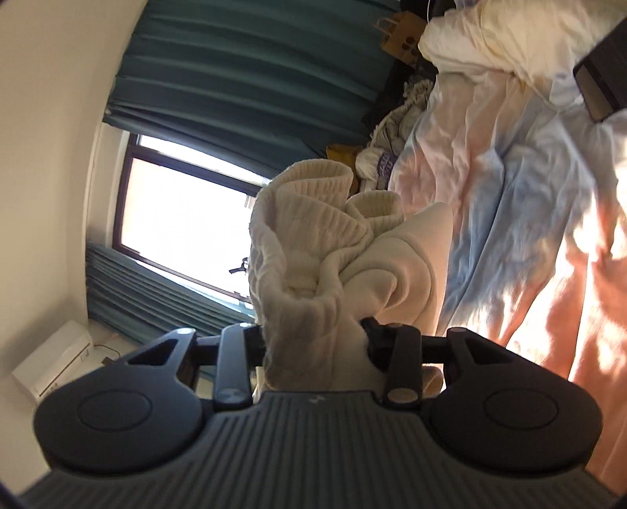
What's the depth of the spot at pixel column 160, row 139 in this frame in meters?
1.61
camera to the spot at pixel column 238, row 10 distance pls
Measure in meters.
1.37
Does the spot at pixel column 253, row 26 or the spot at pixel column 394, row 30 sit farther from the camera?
spot at pixel column 253, row 26
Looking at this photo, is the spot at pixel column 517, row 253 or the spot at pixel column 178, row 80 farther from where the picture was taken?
spot at pixel column 178, row 80
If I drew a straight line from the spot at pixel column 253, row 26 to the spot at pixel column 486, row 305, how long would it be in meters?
1.91
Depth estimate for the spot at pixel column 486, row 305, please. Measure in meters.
0.31
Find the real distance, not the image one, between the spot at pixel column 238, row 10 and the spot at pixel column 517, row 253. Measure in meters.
1.99
